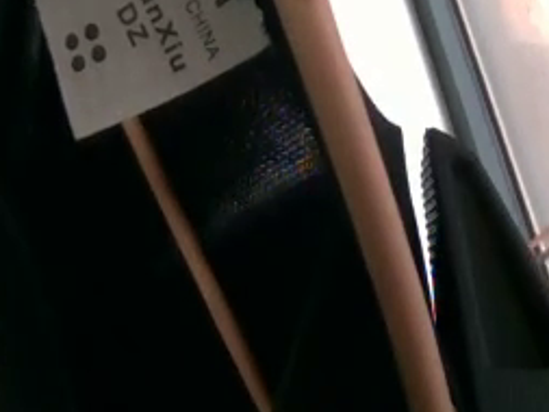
Query: how far away is the spot at pixel (539,70) from the camera in this shot
(in m)
Result: Maybe 1.40 metres.
Query: Distance, the spot at pixel (463,46) to the spot at pixel (489,59) in m?
Result: That's roughly 0.07 metres.
Query: How far from the camera would you say the spot at pixel (463,46) is in m?
Result: 1.51 metres.
Query: Could you tell me how far apart the spot at pixel (530,31) and the spot at pixel (409,98) really are in m?
Result: 0.29 metres or so.
Query: At what distance from the camera does the spot at pixel (530,31) appear in m?
Result: The spot at pixel (530,31) sits about 1.41 metres away.
Query: How much distance separates the camera from the spot at pixel (478,5) in m?
Result: It's 1.53 metres away.
Query: The spot at pixel (489,59) is how far from the camera in m?
Result: 1.52 metres, roughly.
Query: Please verify whether the lens is less than 0.9 metres from the spot at pixel (454,11). Answer yes or no.
Result: No.
